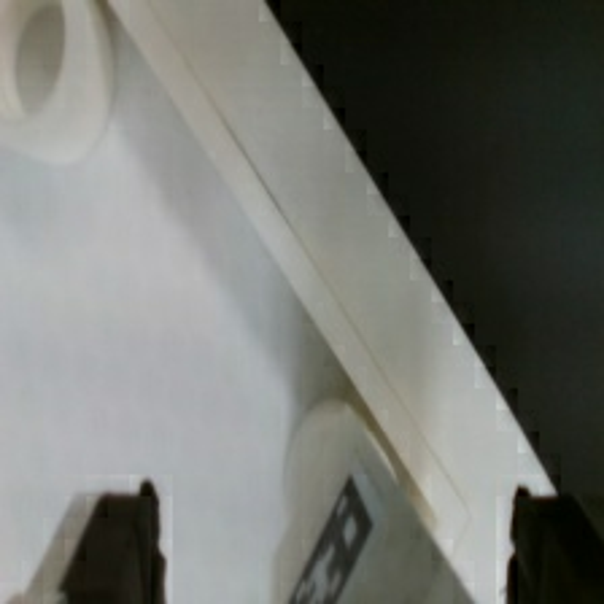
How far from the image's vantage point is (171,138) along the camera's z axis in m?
0.14

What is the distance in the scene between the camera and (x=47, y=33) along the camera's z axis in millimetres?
130

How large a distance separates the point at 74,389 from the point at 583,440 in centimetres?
17.9

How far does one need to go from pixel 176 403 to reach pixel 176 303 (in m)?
0.02

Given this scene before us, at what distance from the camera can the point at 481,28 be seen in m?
0.15

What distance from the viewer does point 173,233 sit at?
0.457 feet

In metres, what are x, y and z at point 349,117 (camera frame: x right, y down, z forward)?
(0.015, -0.034, 0.145)

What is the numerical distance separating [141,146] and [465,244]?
0.364ft

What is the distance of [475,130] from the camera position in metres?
0.15

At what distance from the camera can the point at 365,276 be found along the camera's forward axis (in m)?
0.12

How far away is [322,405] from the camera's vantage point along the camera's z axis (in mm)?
144

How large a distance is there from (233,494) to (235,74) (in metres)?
0.08

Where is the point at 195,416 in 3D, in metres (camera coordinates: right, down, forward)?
(-0.037, 0.022, 0.142)

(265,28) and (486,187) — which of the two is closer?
(265,28)

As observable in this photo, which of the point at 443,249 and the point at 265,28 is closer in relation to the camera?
the point at 265,28

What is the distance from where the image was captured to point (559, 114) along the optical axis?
0.15 m

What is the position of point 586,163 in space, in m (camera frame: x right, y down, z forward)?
(0.101, -0.027, 0.154)

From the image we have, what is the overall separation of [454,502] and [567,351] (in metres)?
0.07

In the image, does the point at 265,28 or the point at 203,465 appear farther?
the point at 203,465

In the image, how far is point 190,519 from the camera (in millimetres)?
142

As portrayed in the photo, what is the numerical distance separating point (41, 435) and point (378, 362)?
0.353ft
